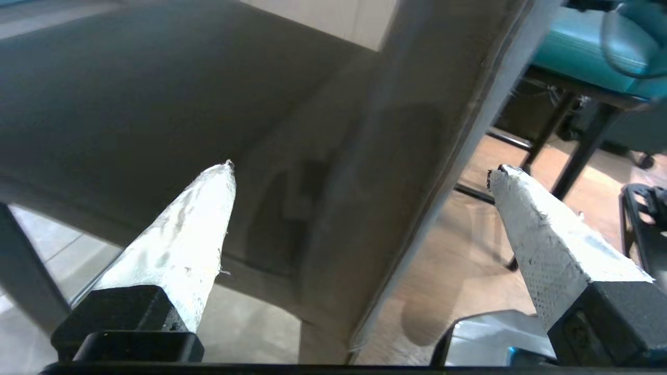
Can you tell how far the teal bar stool at x=583, y=46 is from the camera, in mm? Answer: Approximately 630 mm.
What depth would a depth sensor at the camera report for pixel x=430, y=254, in mm? Answer: Roughly 1025 mm from the viewpoint.
Tell me: pixel x=596, y=169 or pixel x=74, y=139, which is nearer the camera? Answer: Closer: pixel x=74, y=139
Distance between the teal bar stool at x=583, y=46 and pixel x=541, y=68 please
Answer in mm. Answer: About 72 mm apart.
Distance of pixel x=425, y=254 from the lens, in mm? Answer: Its depth is about 1020 mm.
Between pixel x=490, y=153 and pixel x=404, y=288, what's closest to the camera? Answer: Pixel x=404, y=288 is in front.
Camera-to-pixel x=541, y=68 range, in mm? Answer: I'd estimate 673 mm.
